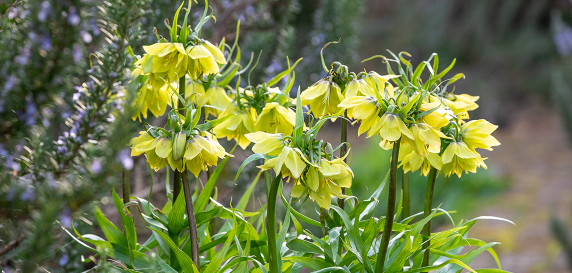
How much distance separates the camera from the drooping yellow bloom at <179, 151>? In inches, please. 28.4
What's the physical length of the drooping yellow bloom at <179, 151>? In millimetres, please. 115
